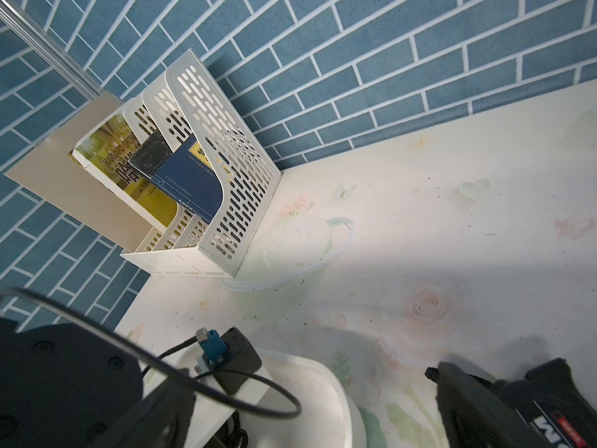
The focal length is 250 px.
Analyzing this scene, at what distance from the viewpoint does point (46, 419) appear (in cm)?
8.9

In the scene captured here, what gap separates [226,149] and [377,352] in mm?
400

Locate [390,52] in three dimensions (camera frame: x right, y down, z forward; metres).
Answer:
(0.144, -0.249, 0.395)

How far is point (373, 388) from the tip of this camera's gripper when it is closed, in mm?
191

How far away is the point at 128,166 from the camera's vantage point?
496 millimetres

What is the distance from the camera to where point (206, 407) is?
0.561 feet

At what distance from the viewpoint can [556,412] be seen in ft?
0.469

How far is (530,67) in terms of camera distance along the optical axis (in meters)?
0.352

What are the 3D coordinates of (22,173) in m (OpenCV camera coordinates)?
(-0.475, -0.082, 0.458)

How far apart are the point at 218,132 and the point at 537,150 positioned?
473 millimetres

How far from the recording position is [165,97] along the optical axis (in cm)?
47.4

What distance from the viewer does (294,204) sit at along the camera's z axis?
0.509 m

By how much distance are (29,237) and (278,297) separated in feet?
1.918

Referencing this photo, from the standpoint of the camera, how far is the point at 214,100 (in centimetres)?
46.7

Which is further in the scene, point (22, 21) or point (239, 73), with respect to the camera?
point (22, 21)

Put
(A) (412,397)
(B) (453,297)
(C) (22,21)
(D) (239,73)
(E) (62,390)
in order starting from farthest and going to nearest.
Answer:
(C) (22,21)
(D) (239,73)
(B) (453,297)
(A) (412,397)
(E) (62,390)

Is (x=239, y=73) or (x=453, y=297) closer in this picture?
(x=453, y=297)

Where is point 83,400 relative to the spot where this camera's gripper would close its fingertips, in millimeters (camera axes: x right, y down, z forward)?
(-82, 5, -2)

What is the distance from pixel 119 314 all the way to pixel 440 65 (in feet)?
2.878

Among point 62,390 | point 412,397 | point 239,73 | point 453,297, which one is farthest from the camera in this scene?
point 239,73

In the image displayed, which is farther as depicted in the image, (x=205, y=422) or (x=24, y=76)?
(x=24, y=76)

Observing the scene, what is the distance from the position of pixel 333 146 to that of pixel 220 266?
0.337 m

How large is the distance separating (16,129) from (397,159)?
2.569 ft

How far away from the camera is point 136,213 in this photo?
1.896 feet

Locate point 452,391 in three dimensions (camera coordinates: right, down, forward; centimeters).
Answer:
(5.2, 5.2, 8.0)

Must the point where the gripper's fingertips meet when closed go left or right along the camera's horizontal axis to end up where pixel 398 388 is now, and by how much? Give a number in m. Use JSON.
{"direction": "right", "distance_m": 0.090}

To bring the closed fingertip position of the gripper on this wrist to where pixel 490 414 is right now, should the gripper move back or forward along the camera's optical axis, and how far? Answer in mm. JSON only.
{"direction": "back", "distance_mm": 30}
